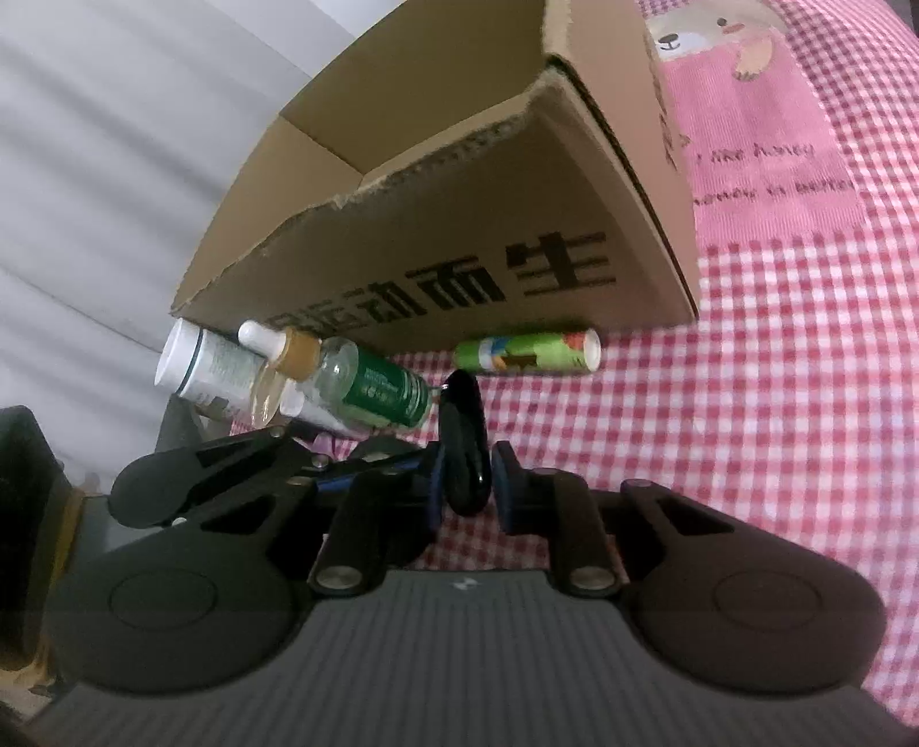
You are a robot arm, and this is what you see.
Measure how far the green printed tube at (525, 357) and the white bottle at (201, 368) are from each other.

20.4 cm

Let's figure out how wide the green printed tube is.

1.4 cm

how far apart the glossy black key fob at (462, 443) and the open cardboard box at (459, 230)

6.4 cm

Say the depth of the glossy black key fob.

13.1 cm

